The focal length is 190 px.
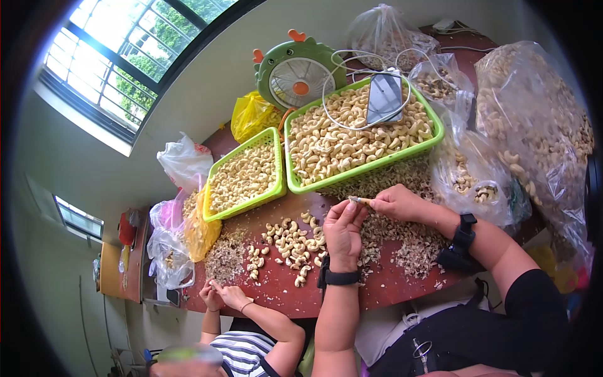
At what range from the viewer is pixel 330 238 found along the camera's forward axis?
1.108 feet

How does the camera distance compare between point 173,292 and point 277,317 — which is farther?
point 173,292

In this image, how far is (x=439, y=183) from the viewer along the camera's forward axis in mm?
271

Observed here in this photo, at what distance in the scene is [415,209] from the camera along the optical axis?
0.281 metres

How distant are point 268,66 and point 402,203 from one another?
45.8cm

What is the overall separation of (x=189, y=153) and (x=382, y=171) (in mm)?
821

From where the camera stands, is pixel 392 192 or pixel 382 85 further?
pixel 382 85

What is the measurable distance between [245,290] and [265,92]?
578mm

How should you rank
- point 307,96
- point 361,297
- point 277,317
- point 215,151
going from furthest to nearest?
1. point 215,151
2. point 307,96
3. point 277,317
4. point 361,297

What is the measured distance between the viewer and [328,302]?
0.315 m

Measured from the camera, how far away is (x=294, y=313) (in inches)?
15.62

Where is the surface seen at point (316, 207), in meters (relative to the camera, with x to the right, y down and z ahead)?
(0.023, 0.024, 0.489)

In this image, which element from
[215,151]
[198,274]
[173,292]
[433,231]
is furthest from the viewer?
[215,151]

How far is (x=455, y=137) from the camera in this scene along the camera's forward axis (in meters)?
0.199

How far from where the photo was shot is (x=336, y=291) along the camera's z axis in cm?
31.2

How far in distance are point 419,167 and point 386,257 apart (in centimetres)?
19.4

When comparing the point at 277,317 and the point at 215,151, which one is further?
the point at 215,151

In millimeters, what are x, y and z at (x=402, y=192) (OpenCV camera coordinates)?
(164, -10, 303)

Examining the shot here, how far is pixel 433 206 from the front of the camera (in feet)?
0.874

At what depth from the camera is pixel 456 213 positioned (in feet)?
0.819

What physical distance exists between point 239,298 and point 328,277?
0.252 metres

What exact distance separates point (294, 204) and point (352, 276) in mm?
262

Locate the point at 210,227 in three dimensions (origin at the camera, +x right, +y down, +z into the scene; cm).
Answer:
(-32.6, 10.2, 59.4)
